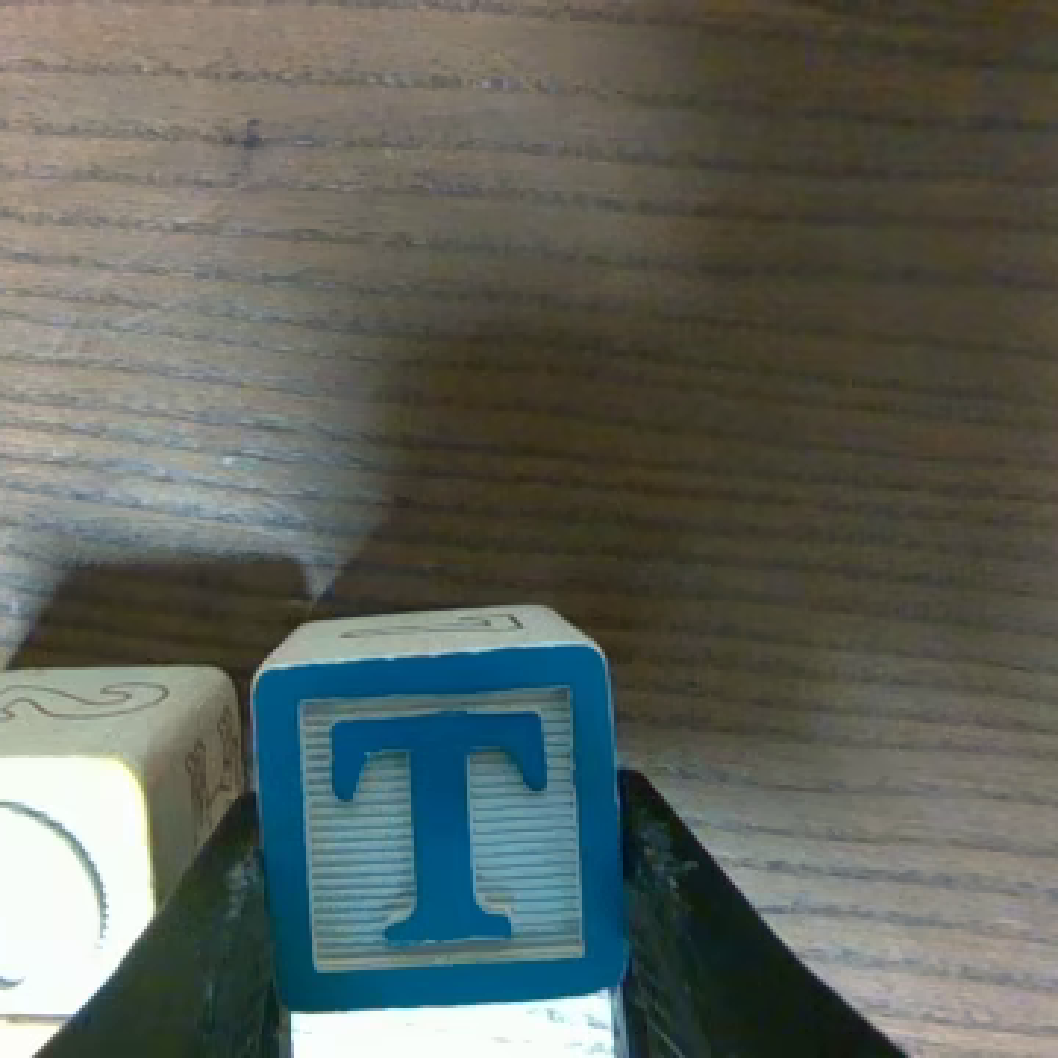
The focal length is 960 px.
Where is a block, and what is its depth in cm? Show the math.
Pixel: (433, 715)
Endpoints: (264, 818), (616, 798)
Apparent size = √((616 - 264)² + (818 - 798)²) = 353 px
Physical size ≈ 3.0 cm
Depth = focal length · physical size / apparent size = 960 · 3.0 / 353 = 8.2 cm
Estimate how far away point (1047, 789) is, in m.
0.11
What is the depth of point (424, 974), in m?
0.08
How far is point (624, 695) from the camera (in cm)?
11.0
